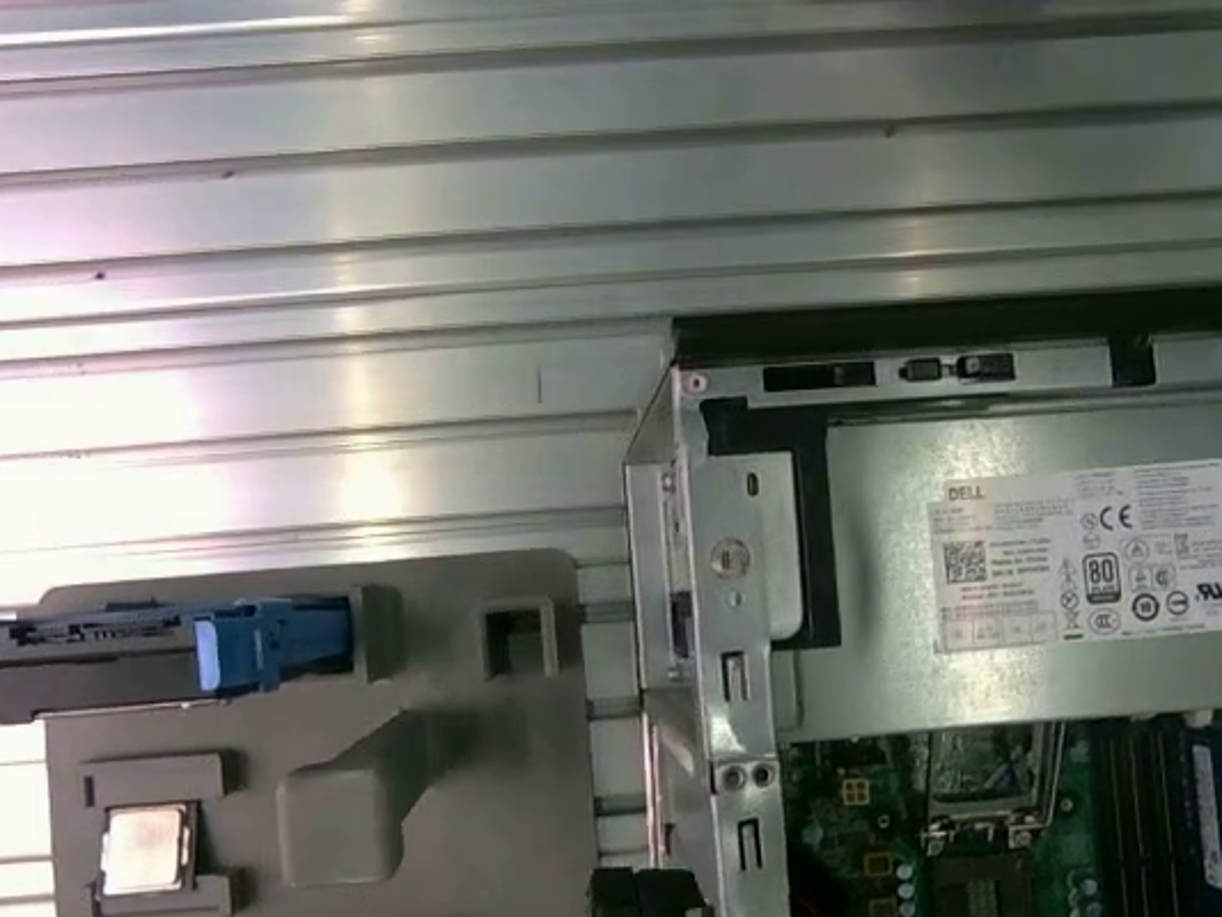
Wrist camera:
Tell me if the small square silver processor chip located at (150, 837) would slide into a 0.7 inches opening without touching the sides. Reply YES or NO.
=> NO
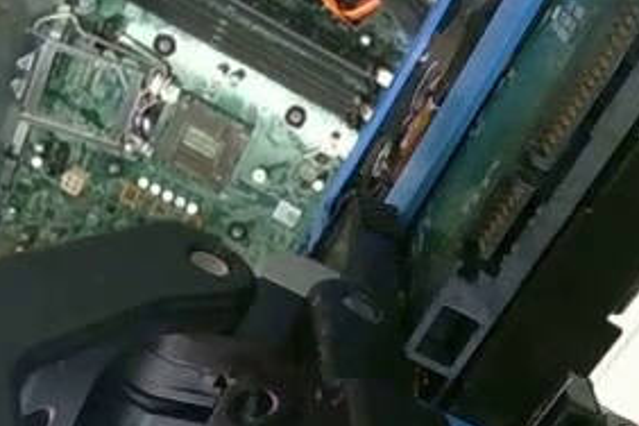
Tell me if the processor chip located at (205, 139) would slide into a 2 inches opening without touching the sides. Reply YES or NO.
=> YES
